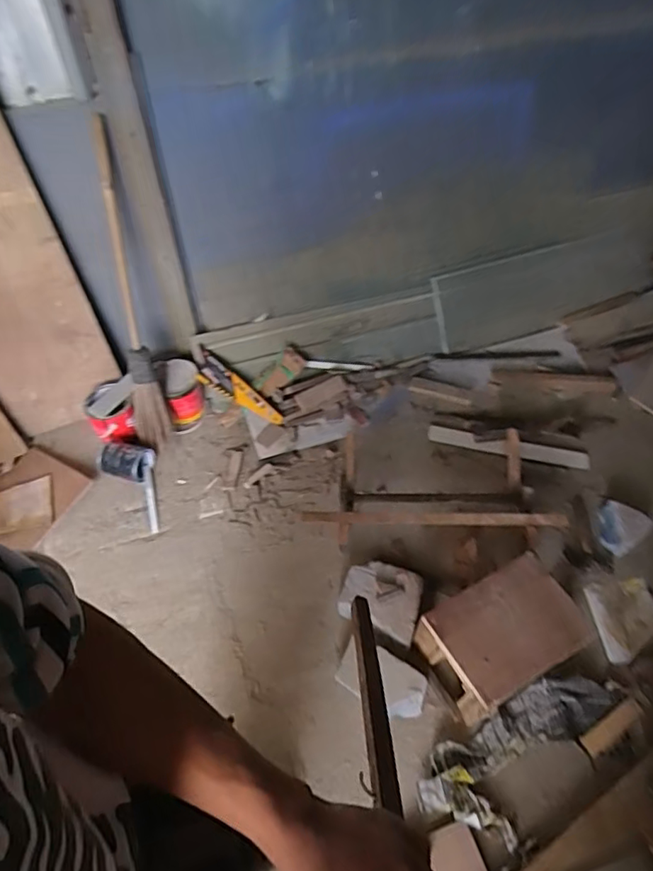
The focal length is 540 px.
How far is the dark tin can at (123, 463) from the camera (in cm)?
171.4
